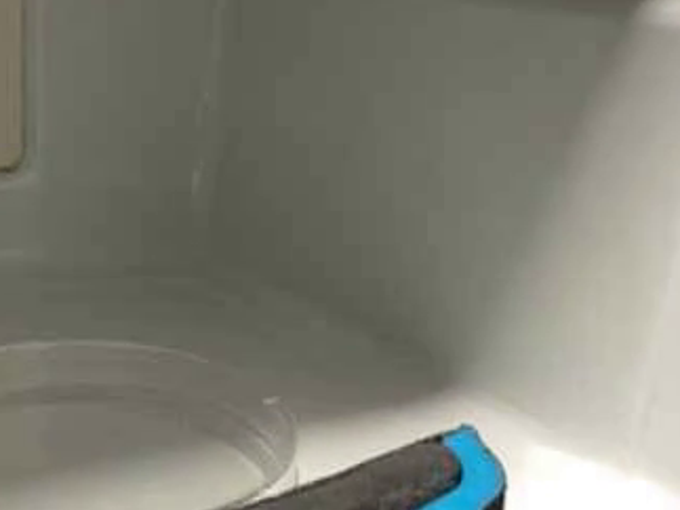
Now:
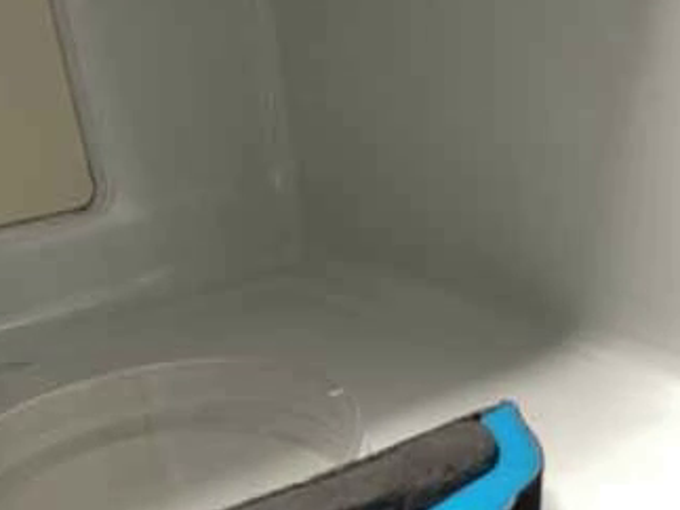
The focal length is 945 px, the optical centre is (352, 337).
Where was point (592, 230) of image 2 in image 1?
[485, 304]
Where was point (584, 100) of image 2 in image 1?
[502, 196]
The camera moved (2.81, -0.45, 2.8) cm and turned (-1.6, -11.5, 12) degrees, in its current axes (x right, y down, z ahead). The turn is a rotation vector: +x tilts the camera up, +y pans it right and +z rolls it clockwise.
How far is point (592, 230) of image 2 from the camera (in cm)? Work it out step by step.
Match in image 1: (485, 304)
Lens distortion: small
Without the rotation = (485, 304) rotated by (1.6, 11.5, -12) degrees = (672, 226)
Shift in x = 672 - 592 = 80 px
Pixels from centre = 672 - 352 = 320 px
Depth = (focal length × move right - pixels from centre × move ahead) / shift = (945 × 2.81 - 320 × 2.8) / 80 = (2655.45 - 896) / 80 = 1759.45 / 80 = 22.0 cm
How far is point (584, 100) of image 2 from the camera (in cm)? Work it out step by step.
Match in image 1: (502, 196)
Lens distortion: small
Without the rotation = (502, 196) rotated by (1.6, 11.5, -12) degrees = (667, 111)
Shift in x = 667 - 584 = 83 px
Pixels from centre = 667 - 352 = 315 px
Depth = (focal length × move right - pixels from centre × move ahead) / shift = (945 × 2.81 - 315 × 2.8) / 83 = (2655.45 - 882) / 83 = 1773.45 / 83 = 21.4 cm
